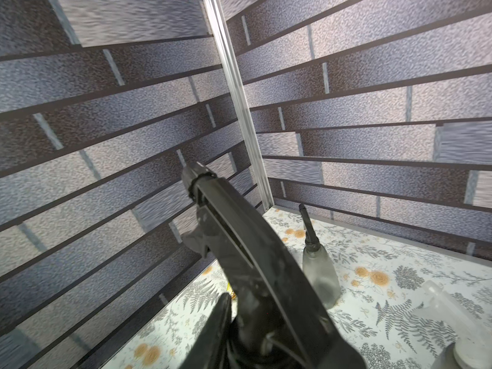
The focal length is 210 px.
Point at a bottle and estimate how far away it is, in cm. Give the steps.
Pixel: (318, 265)
Edge pixels: (302, 262), (326, 251)
Span in the image = √((326 − 302)² + (262 − 251)²) = 26 px
Actual span ≈ 5.5 cm
Depth = focal length × actual span / span in the image = 210 × 5.5 / 26 = 44.4 cm
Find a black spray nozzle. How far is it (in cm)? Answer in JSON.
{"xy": [311, 241], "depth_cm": 41.9}
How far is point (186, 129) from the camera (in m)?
0.633
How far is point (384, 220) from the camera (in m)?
0.618
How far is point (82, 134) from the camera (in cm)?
45.9
